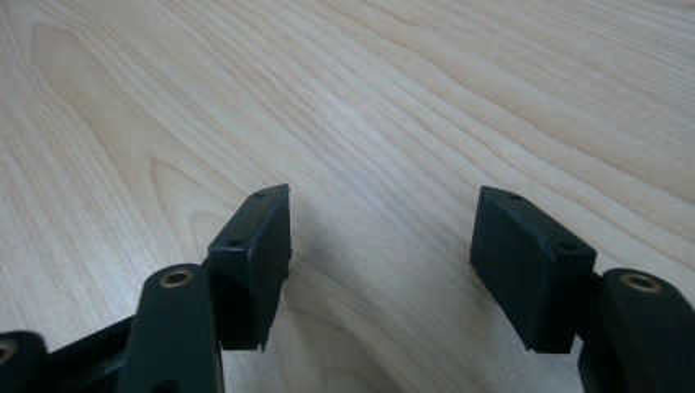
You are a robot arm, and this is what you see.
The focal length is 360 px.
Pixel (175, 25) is zero centimetres above the tabletop.
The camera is eleven centimetres above the tabletop.
